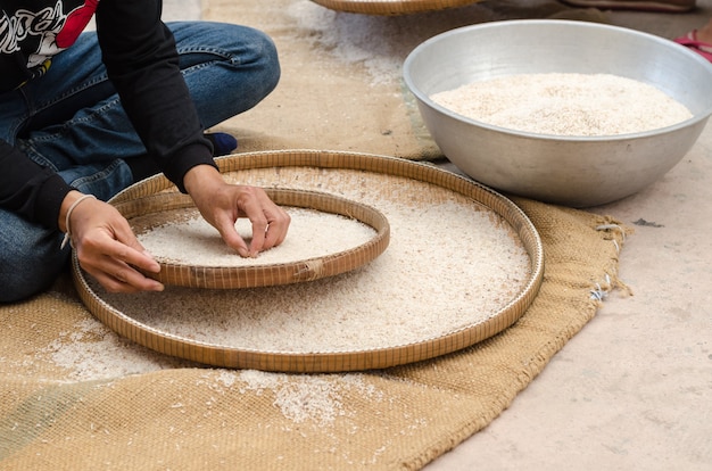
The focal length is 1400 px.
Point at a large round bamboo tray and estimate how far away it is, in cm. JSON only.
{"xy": [348, 355], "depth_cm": 210.5}
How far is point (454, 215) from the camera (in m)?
2.573
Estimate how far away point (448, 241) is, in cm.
247.2
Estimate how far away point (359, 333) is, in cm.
220.4
